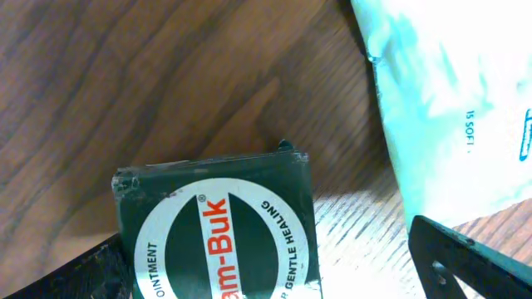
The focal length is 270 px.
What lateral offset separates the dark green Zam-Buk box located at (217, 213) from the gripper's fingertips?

I'd say 1.4 centimeters to the left.

